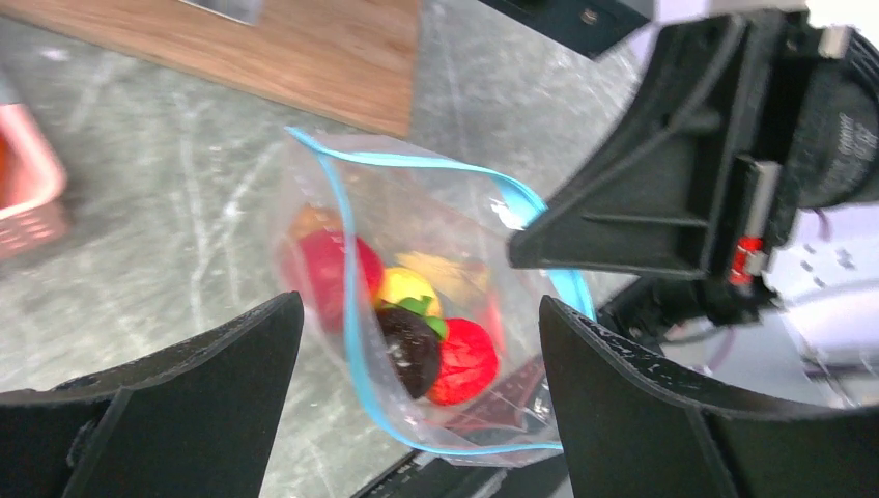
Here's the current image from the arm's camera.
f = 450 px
From the lens, the pink basket at (x=40, y=210) is about 27.0 cm away.
From the lens, the wooden board at (x=324, y=56) is about 46.1 cm away.
The side-to-side move that centers the gripper on the pink basket at (x=40, y=210) is 23.7 cm to the left.
The side-to-side move that centers the gripper on the wooden board at (x=324, y=56) is 11.5 cm to the left.
